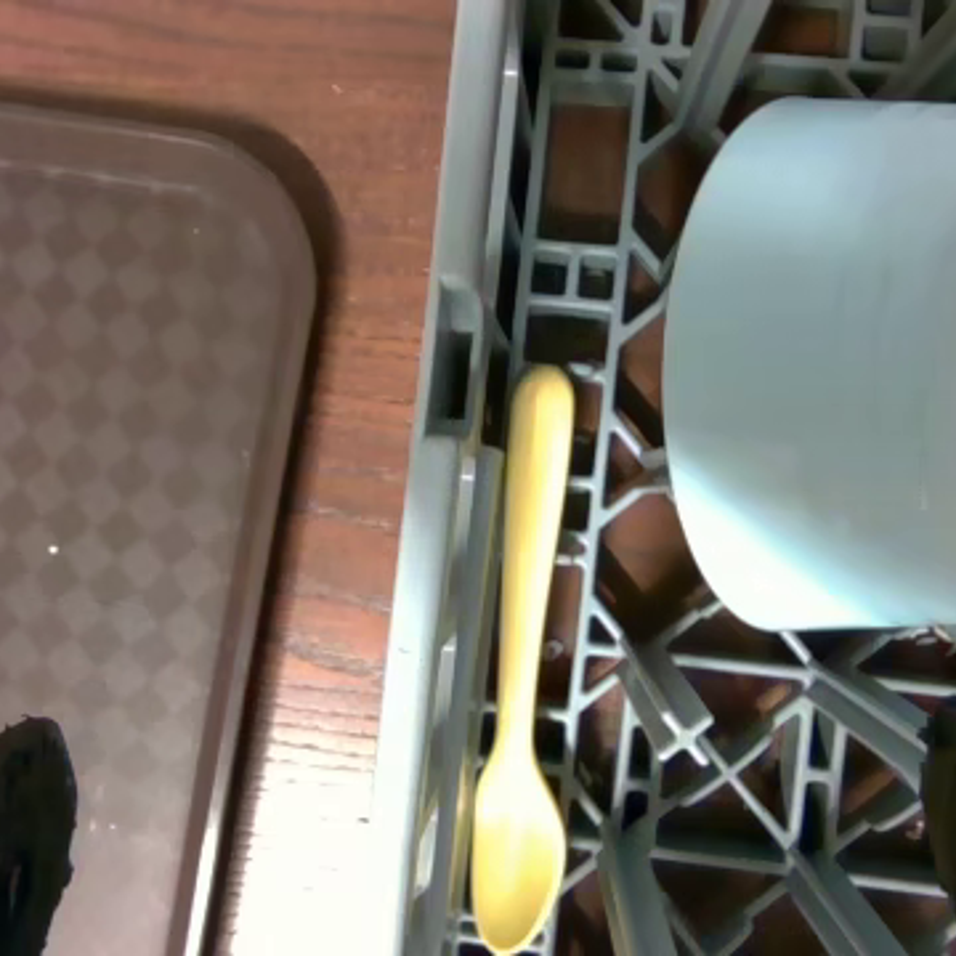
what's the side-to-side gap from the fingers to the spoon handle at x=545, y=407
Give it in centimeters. For the spoon handle at x=545, y=407: 1.7 cm to the right.
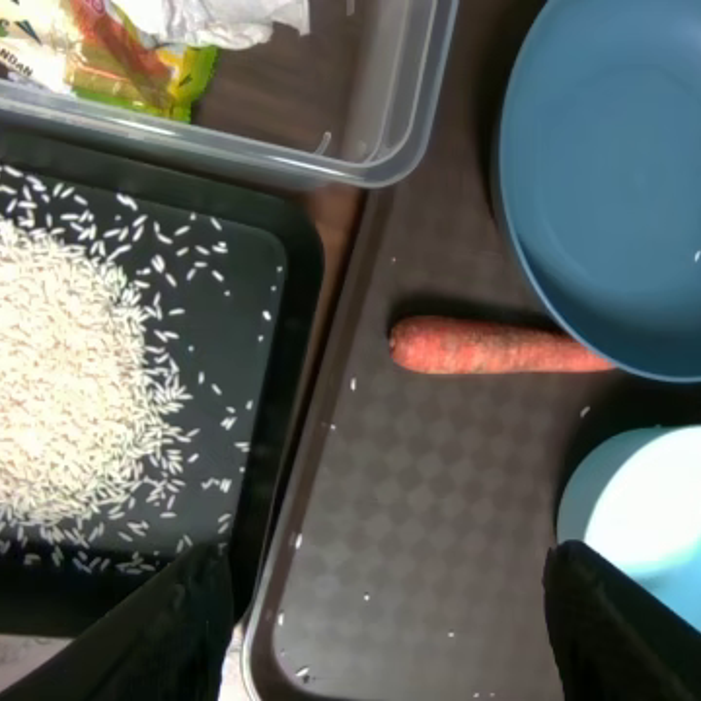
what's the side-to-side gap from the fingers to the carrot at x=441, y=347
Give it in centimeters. For the carrot at x=441, y=347: 2.7 cm to the right.
